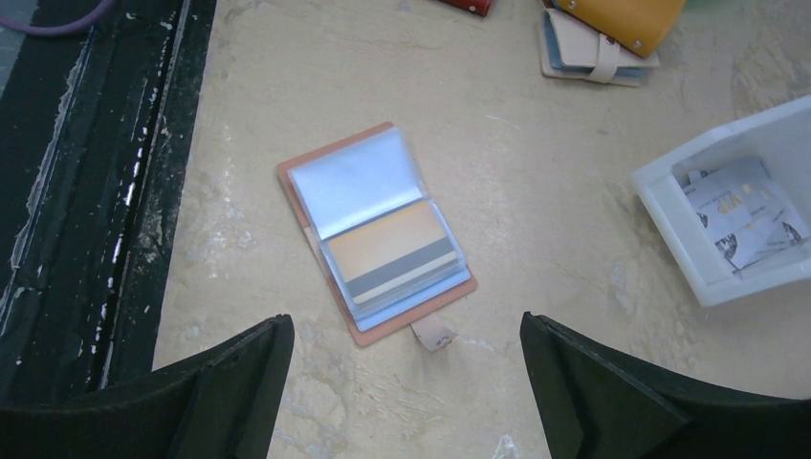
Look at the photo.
<question>For my depth test, please say which of the tan-gold credit card at x=398, y=248 and the card holder at x=581, y=54 is the farther object.</question>
<answer>card holder</answer>
<question>I'd like to know the distance between the tan-gold credit card at x=398, y=248 and the card holder at x=581, y=54. Measure in cm. Number only.</question>
<answer>26.2</answer>
<question>Width across the tan-gold credit card at x=398, y=248, please. Measure in cm. Number only.</question>
<answer>5.4</answer>
<question>length the tan-gold credit card at x=398, y=248 please
Measure in cm. Number only.</question>
<answer>8.7</answer>
